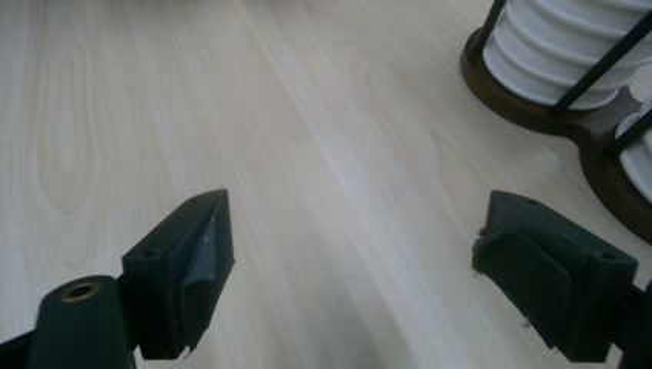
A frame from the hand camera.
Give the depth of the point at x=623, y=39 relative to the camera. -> roughly 15.7 cm
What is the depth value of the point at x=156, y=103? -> roughly 20.2 cm
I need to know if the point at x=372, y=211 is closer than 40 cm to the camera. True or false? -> true
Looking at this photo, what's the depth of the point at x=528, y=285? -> roughly 7.8 cm
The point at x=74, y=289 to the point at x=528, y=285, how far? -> roughly 9.6 cm
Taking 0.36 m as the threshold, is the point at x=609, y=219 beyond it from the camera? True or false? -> false
